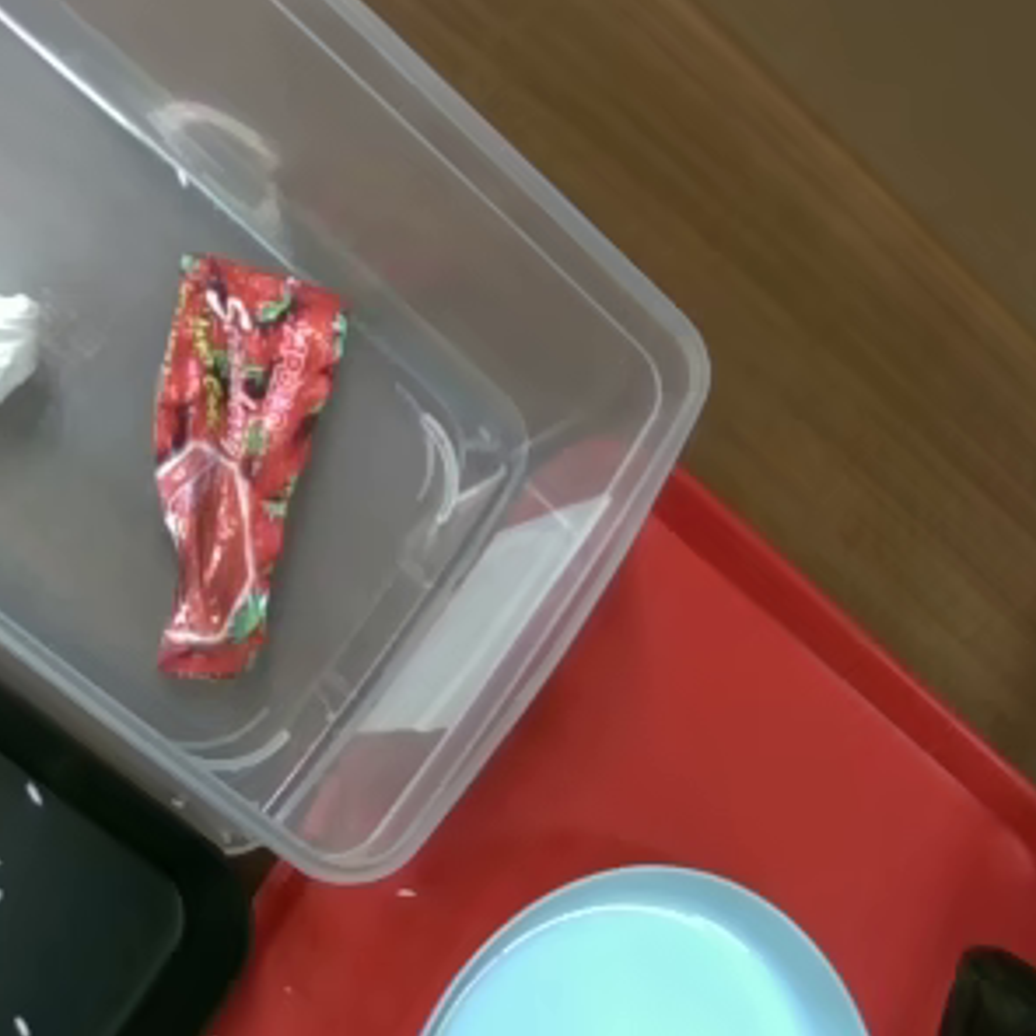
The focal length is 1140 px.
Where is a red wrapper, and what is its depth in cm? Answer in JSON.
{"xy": [260, 327], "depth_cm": 36.3}
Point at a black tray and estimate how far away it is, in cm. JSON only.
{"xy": [103, 953], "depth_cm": 31.9}
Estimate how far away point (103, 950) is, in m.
0.319
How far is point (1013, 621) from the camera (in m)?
0.488
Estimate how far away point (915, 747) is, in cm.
44.7
